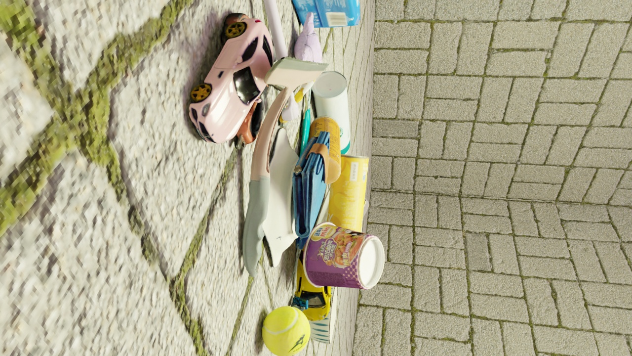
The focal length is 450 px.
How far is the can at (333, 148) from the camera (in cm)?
80.7
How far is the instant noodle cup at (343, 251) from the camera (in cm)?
73.5
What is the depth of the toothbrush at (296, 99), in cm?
70.4
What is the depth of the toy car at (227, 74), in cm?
38.9
